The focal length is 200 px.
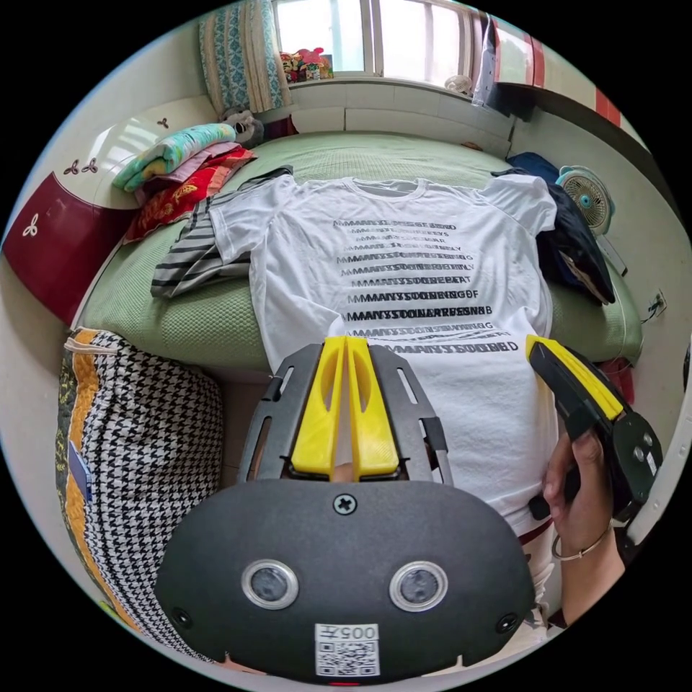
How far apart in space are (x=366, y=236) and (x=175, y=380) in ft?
1.867

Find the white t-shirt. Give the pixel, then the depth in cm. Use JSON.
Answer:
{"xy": [419, 272], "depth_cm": 29.4}

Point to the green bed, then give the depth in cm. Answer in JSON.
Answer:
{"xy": [210, 318], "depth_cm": 29.0}

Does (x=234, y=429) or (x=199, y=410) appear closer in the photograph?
(x=199, y=410)

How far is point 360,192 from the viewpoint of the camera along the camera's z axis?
1.293 ft

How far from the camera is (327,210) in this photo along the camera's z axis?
36.5cm

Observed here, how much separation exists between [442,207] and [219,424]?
913mm

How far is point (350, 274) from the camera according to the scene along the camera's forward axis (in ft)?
1.004

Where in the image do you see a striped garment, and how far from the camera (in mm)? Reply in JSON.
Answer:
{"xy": [192, 252], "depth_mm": 294}

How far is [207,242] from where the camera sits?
0.310 metres

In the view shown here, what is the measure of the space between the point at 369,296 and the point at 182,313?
0.334 metres

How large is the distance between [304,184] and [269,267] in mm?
300

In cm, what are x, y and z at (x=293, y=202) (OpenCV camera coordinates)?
(-11.8, -32.1, 36.3)

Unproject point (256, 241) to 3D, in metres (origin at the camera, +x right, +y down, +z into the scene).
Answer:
(-0.154, -0.185, 0.293)

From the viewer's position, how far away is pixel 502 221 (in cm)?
30.5

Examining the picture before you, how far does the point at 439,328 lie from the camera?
0.273 meters

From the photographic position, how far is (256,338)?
0.291 m

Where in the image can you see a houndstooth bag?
(136,446)

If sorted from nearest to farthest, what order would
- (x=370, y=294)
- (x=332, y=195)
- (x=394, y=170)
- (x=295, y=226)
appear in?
(x=370, y=294)
(x=295, y=226)
(x=332, y=195)
(x=394, y=170)

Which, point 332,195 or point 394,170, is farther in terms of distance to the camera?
point 394,170

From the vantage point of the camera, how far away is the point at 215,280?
0.299 metres
